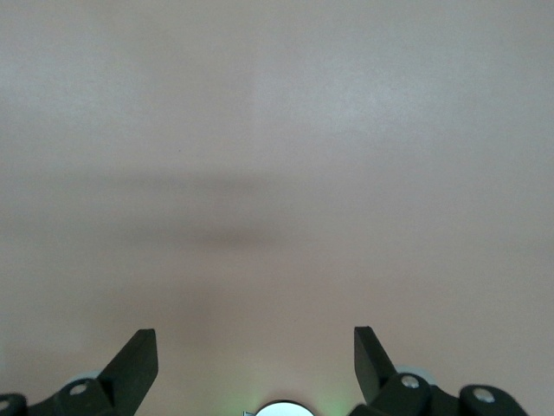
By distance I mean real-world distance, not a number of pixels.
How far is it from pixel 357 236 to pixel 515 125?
0.320 m

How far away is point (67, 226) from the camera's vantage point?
0.638 m

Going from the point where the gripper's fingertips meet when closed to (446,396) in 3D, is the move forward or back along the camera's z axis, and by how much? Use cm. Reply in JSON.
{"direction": "back", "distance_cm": 5.9}

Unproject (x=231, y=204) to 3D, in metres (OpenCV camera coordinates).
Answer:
(-0.086, -0.008, 0.610)

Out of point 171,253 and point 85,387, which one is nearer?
point 85,387

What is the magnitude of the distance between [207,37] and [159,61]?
0.090 meters

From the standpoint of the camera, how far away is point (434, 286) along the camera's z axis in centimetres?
62.2

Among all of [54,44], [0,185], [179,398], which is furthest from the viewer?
[179,398]

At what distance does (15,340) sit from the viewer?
0.700 m

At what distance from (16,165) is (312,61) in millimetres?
570

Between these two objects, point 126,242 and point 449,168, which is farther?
point 126,242

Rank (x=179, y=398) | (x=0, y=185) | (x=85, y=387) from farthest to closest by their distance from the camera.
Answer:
(x=179, y=398)
(x=0, y=185)
(x=85, y=387)

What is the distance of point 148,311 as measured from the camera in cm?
66.7

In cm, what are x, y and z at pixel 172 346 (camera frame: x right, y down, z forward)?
(-21.7, 28.0, 68.1)

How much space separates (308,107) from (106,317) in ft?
1.875

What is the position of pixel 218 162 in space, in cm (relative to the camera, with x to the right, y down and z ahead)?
(-10.7, -8.3, 59.5)

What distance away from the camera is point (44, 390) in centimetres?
72.4

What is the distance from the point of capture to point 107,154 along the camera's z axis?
603 millimetres

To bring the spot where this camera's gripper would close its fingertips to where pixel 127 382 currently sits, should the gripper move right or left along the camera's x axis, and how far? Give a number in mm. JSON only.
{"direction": "left", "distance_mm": 44}

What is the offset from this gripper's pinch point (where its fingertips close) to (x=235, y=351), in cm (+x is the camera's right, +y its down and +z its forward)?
(-7.7, 22.7, 51.2)

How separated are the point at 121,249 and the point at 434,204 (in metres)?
0.585

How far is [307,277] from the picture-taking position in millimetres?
632

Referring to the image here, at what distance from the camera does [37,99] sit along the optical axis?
0.588m

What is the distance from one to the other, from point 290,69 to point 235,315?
46.5 cm

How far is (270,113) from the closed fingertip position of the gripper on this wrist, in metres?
0.465

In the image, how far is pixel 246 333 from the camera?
2.182ft
